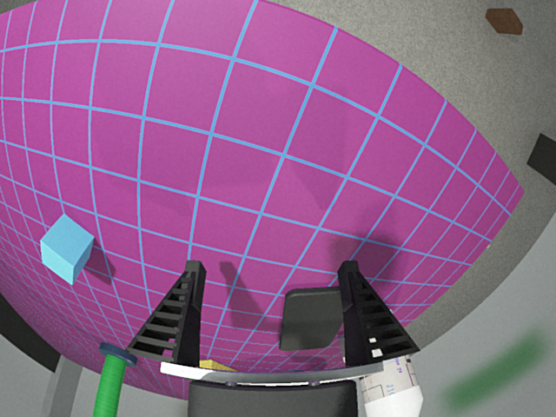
closer one? the cube at [66, 248] / the bottle at [392, 389]
Tell me briefly.
The cube is nearer the lens.
Note to self: check how much farther the phone at [310, 318] is from the camera than pixel [228, 69]. Tell me briefly.
By about 118 millimetres.
How far does pixel [190, 44] lie from the point of view of this shot? Tell me briefly.
Its depth is about 85 millimetres.
More than 70 millimetres between the camera and pixel [426, 108]?
Yes.
Could you work out the distance between the cube at [66, 248] and the bottle at [392, 389]? Tell me briefly.
Around 318 millimetres.
From the camera, how far is pixel [324, 160]? Tell me briefly.
About 126 millimetres.
